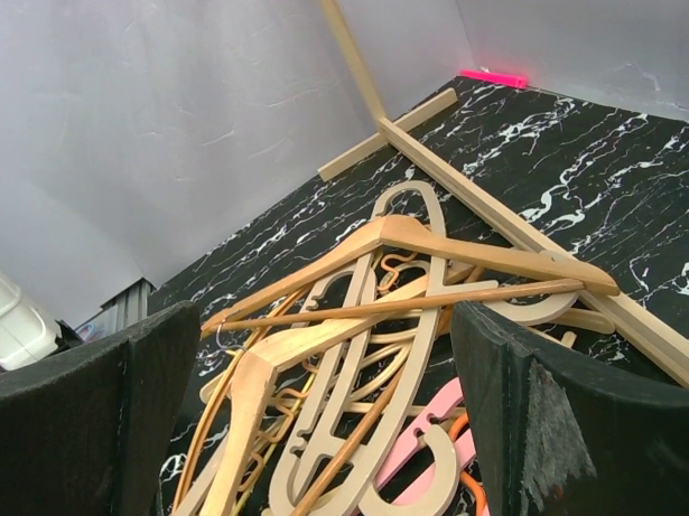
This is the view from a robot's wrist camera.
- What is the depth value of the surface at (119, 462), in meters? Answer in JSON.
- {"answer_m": 0.094}
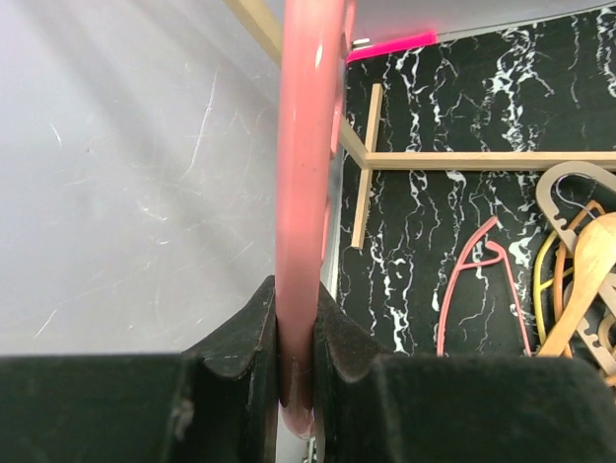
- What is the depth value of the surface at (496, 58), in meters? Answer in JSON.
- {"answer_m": 0.592}
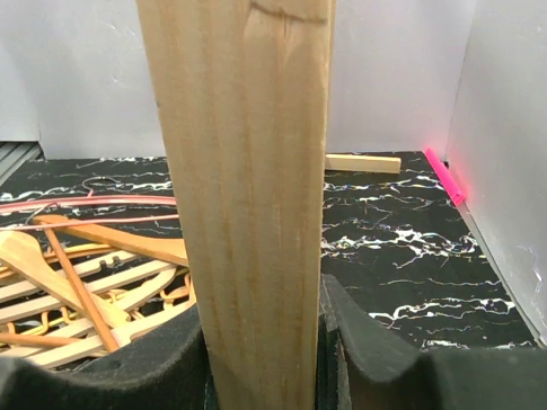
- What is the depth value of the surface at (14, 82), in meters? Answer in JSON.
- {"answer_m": 0.778}
